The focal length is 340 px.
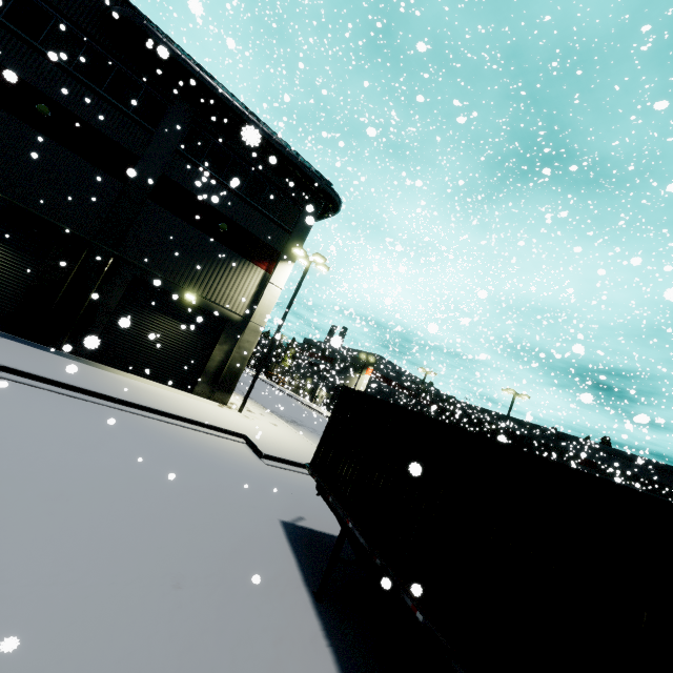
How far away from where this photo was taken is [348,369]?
54969 mm

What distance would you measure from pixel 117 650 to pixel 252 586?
226 centimetres

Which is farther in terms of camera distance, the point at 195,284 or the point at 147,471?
the point at 195,284

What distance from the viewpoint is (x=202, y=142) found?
17141mm

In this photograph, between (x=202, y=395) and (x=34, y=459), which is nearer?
(x=34, y=459)

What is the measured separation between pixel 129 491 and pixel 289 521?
3.76m

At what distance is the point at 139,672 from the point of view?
340 centimetres

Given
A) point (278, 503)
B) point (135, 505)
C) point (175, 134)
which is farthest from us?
point (175, 134)

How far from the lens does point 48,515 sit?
5.02 metres

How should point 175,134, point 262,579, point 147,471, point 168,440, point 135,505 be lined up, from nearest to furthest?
point 262,579, point 135,505, point 147,471, point 168,440, point 175,134

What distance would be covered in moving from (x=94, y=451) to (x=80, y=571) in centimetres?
401

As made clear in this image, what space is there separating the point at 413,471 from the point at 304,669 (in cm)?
284

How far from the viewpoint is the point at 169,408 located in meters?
13.0

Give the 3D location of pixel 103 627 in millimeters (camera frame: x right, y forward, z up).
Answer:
(-2562, 3701, -3198)

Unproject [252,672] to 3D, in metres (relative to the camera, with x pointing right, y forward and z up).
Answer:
(-0.98, 3.94, -3.94)

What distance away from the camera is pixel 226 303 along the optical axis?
18562mm

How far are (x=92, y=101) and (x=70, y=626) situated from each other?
18737 mm

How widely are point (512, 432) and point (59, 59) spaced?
52836 millimetres

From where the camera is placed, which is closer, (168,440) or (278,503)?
(278,503)

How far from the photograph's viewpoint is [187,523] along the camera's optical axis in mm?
6391

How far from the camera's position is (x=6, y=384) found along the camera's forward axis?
7.55 meters

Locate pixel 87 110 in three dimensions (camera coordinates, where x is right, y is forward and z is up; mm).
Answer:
(-10653, 14414, 9662)

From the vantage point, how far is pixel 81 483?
6.18 m
